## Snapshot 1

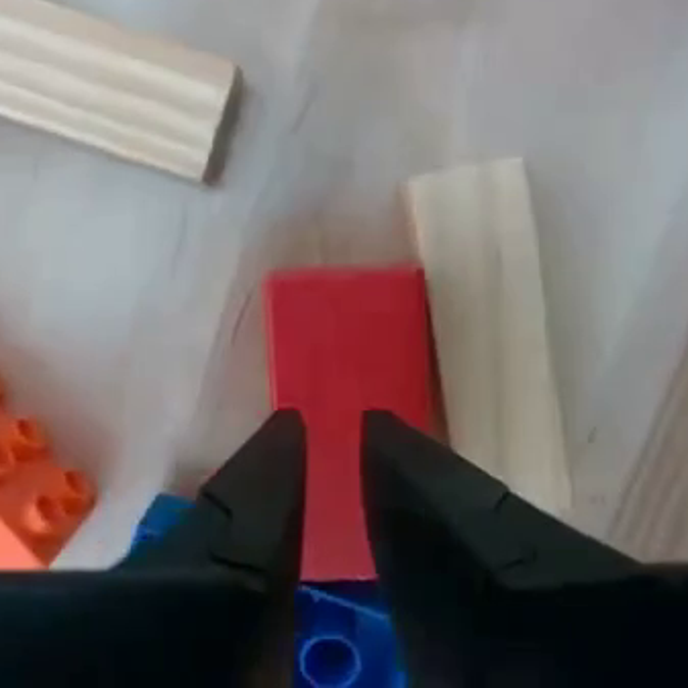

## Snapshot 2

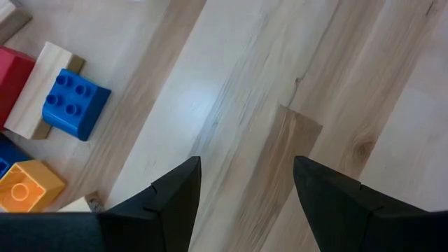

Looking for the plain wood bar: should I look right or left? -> left
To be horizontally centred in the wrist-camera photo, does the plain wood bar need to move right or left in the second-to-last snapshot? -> left
